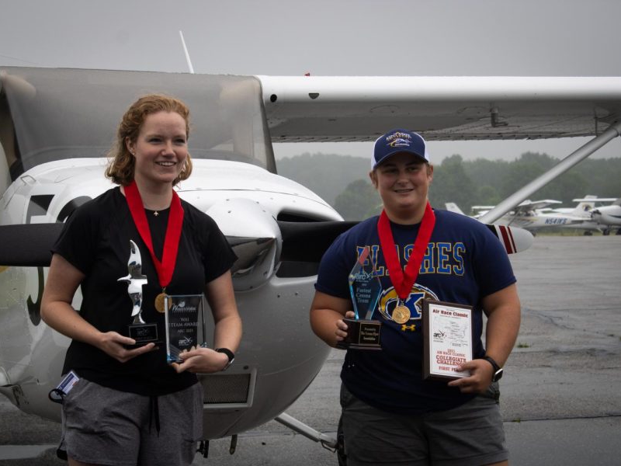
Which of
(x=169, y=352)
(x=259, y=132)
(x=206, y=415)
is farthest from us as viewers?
(x=259, y=132)

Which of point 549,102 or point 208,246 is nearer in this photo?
point 208,246

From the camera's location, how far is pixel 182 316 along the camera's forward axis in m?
2.21

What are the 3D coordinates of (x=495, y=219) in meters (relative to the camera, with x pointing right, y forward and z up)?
(1.30, 5.48, 0.10)

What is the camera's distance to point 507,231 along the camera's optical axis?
11.3 ft

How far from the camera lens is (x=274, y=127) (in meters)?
6.50

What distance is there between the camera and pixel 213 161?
3791 millimetres

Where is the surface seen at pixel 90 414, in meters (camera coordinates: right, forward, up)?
(-0.61, 2.17, -0.50)

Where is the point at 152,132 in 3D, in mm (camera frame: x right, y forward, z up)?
(-464, 2303, 296)

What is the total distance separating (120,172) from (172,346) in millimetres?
556

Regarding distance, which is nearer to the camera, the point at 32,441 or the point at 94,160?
the point at 94,160

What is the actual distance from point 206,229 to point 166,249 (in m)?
0.19

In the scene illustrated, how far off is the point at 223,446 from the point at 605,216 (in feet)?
181

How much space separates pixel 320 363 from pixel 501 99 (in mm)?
3337

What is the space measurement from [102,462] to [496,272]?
1.29 metres

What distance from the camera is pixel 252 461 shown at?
4.82 meters

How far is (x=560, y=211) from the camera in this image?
64000 mm

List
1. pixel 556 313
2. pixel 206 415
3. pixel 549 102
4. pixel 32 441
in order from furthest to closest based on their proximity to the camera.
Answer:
1. pixel 556 313
2. pixel 549 102
3. pixel 32 441
4. pixel 206 415

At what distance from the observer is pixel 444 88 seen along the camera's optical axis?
6.04 meters

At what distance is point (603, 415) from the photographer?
5.78 metres

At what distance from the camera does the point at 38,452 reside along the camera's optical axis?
5.12 metres

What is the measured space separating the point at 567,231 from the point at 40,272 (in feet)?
244

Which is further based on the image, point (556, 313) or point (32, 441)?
point (556, 313)
